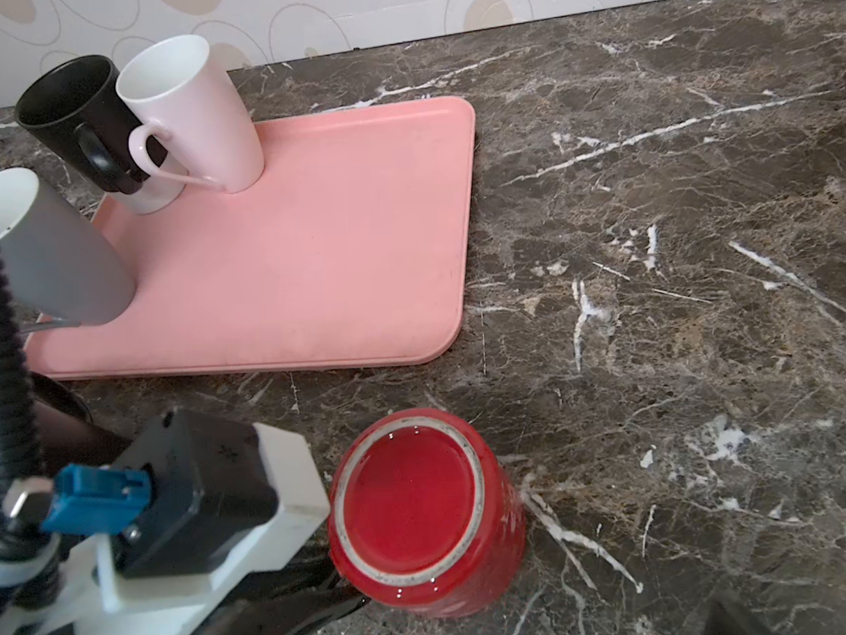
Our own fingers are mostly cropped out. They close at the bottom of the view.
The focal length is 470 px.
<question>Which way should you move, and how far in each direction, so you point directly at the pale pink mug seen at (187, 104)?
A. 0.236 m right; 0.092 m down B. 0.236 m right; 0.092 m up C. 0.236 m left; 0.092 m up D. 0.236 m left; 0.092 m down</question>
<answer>C.</answer>
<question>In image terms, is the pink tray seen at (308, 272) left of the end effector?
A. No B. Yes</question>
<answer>B.</answer>
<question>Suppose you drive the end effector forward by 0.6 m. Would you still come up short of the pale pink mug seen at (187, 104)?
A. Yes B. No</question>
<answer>B.</answer>
